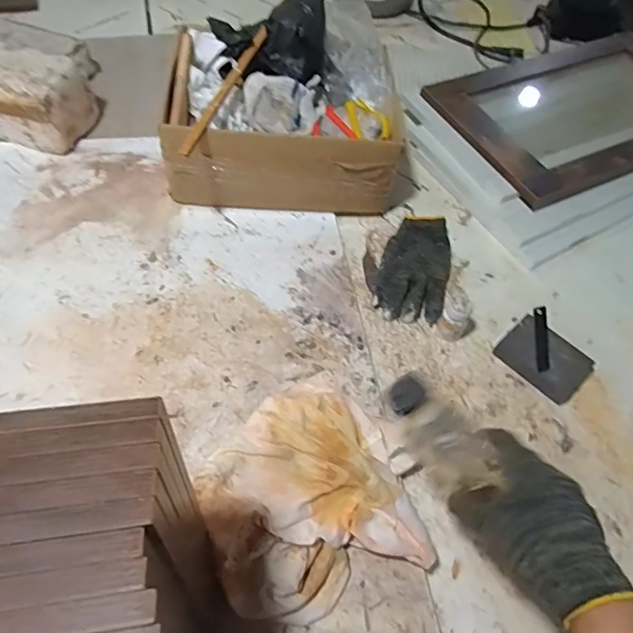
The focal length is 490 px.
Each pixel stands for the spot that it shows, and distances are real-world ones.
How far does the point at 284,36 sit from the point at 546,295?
50.4cm

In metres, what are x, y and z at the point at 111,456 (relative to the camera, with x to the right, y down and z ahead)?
(-0.094, 0.064, 0.224)

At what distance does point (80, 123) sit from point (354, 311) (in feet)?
1.66

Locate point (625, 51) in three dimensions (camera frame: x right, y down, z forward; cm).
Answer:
(60.5, -51.9, 95.3)

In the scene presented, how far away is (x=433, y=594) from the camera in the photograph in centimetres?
46.3

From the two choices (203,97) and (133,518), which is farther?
(203,97)

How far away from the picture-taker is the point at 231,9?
1.07 meters

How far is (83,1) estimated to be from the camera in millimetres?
1003

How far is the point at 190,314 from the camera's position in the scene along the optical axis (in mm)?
596

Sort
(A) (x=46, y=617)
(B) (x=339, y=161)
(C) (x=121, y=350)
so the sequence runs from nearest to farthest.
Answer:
(A) (x=46, y=617)
(C) (x=121, y=350)
(B) (x=339, y=161)

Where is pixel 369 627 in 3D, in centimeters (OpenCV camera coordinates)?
(4.7, 27.4, 42.8)

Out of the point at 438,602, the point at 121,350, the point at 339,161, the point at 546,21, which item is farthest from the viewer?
the point at 546,21

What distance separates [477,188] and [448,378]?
1.095 ft

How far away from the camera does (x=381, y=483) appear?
0.46 m

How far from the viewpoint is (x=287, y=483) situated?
0.46m

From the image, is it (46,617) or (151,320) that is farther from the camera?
(151,320)

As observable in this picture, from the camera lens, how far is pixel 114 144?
75.6 cm

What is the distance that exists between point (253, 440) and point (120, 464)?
24.5cm

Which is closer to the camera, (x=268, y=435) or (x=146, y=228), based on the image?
(x=268, y=435)

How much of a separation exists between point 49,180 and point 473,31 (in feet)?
3.00

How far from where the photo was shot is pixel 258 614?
399mm

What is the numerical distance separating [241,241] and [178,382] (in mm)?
224

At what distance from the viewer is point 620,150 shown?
77.4 centimetres
